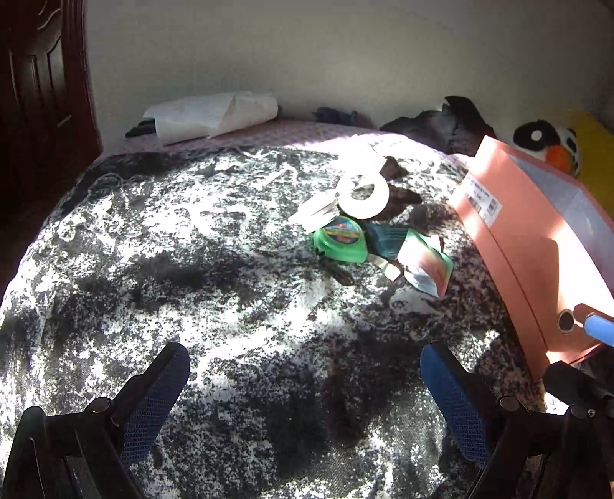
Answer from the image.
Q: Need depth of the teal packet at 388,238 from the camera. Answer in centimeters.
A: It's 30.6 cm away.
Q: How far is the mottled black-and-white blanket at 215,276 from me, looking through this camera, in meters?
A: I'd estimate 0.247 m.
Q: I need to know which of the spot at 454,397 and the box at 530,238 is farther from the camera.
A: That would be the box at 530,238.
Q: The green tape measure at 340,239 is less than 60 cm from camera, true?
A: Yes
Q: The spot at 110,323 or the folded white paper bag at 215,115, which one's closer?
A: It looks like the spot at 110,323 is nearer.
